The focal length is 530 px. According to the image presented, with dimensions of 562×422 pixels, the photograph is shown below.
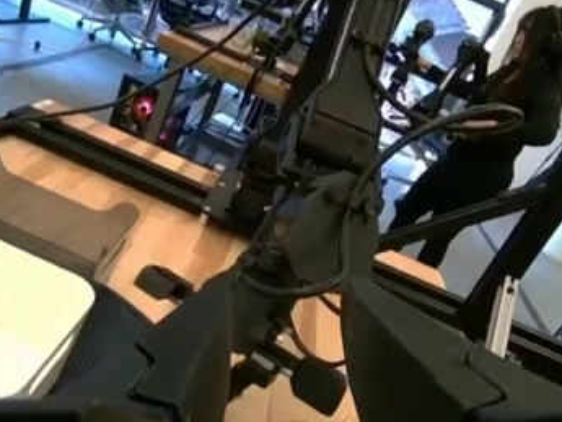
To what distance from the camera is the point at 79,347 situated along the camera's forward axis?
446 millimetres

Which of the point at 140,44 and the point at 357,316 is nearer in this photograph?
the point at 357,316

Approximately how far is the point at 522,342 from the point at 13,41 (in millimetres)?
3984

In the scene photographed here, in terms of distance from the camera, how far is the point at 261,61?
201.9 centimetres

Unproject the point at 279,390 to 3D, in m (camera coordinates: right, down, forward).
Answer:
(-0.003, 0.174, 0.511)

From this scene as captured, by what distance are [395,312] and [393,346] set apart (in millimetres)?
11

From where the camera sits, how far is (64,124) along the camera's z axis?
798mm

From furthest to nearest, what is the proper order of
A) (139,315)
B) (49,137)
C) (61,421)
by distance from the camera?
1. (49,137)
2. (139,315)
3. (61,421)

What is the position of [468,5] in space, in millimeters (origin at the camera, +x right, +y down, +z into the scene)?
(1463, -1616, 4264)

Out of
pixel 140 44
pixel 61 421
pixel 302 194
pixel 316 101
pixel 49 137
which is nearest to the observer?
pixel 61 421

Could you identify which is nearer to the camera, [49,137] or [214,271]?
[214,271]

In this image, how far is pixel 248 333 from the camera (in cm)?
35.2

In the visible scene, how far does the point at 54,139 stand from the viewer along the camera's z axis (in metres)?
0.744

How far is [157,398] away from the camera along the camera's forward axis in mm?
59

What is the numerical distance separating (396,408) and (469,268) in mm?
3520

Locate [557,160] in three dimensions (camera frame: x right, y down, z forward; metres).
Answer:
(0.358, -0.065, 0.711)

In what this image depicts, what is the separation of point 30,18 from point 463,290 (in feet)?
14.649

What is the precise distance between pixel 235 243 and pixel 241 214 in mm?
45

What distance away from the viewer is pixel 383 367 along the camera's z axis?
8.3 centimetres

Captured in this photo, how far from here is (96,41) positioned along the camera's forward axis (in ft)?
14.468

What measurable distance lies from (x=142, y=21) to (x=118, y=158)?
382.9 centimetres

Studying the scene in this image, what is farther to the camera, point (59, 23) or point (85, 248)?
point (59, 23)

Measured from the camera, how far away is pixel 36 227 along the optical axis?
0.536 m
